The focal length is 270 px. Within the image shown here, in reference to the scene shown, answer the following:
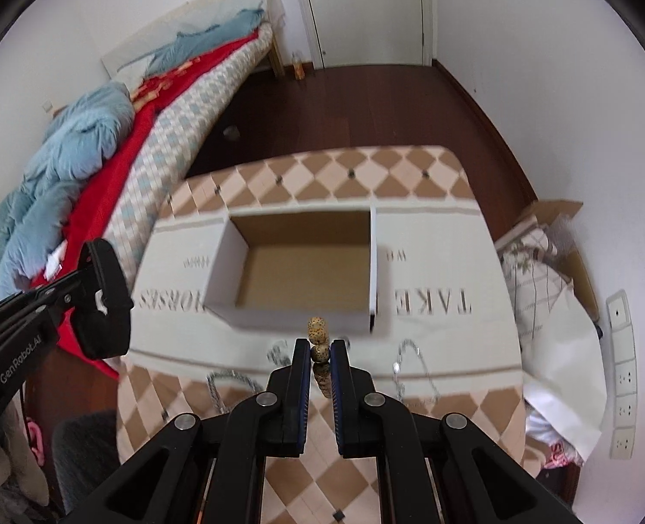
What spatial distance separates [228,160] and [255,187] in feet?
3.160

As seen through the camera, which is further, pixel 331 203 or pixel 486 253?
pixel 331 203

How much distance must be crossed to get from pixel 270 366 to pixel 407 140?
45.86 inches

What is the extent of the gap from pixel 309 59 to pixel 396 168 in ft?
6.244

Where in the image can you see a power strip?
(623, 374)

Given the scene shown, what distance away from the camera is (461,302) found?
288mm

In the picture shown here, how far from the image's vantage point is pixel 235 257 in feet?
1.087

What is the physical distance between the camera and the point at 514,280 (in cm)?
52.8

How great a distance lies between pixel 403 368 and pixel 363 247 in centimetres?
16.0

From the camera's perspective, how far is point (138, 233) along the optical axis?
467 millimetres

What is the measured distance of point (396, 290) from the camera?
308mm

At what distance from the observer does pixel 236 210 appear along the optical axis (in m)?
0.411

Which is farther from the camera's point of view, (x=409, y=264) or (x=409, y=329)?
(x=409, y=264)

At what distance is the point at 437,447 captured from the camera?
0.061m

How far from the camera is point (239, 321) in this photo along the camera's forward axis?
0.973 feet

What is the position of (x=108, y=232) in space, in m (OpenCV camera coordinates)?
(-0.459, -0.072, 0.434)

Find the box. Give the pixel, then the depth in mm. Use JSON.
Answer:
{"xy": [305, 271], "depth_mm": 337}

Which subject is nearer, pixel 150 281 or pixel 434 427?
pixel 434 427

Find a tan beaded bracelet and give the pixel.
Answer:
(317,331)

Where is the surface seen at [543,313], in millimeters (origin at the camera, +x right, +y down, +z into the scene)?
(534, 112, 468)
